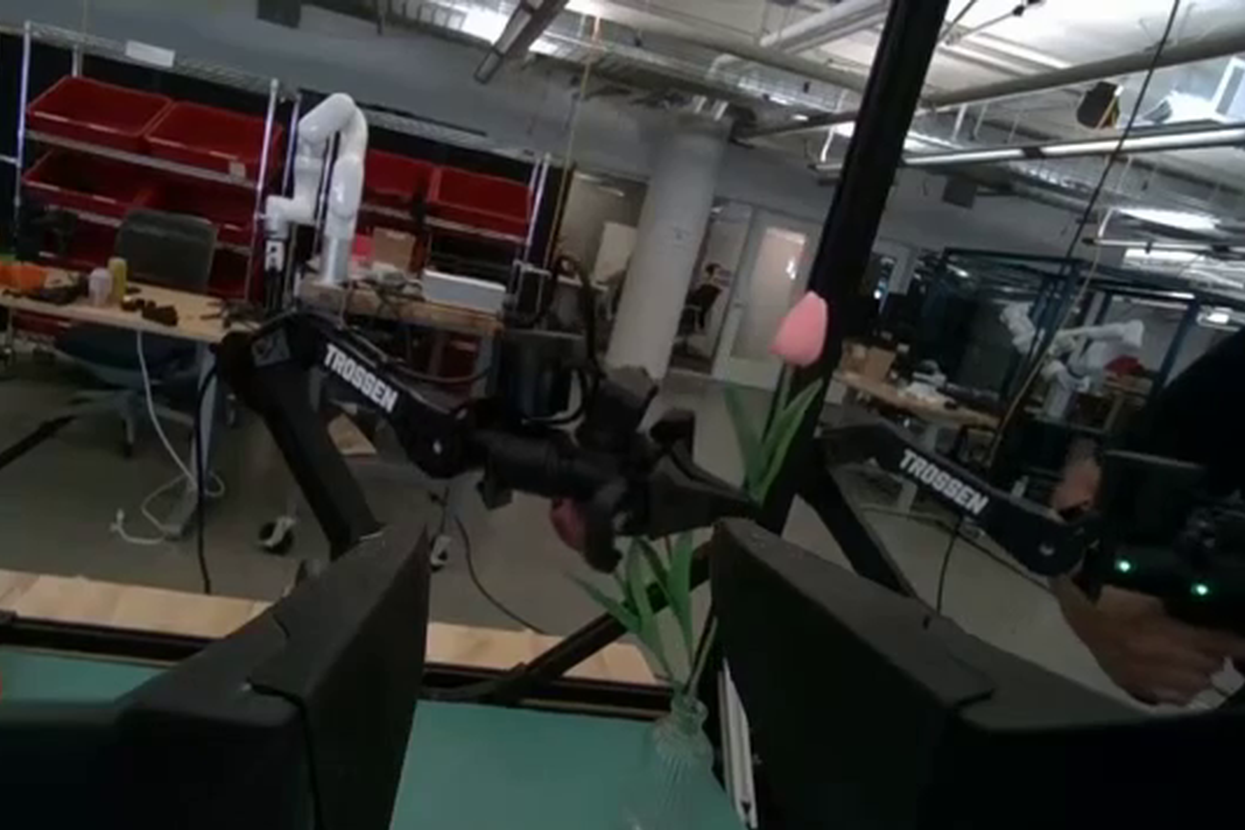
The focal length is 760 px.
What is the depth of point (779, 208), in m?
5.49
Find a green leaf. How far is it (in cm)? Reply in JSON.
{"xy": [789, 418], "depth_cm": 65.5}
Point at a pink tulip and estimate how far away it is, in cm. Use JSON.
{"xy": [803, 327], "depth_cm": 65.9}
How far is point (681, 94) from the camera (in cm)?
529.8
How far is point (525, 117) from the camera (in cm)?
520.1
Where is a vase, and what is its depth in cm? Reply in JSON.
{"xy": [674, 768], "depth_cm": 71.7}
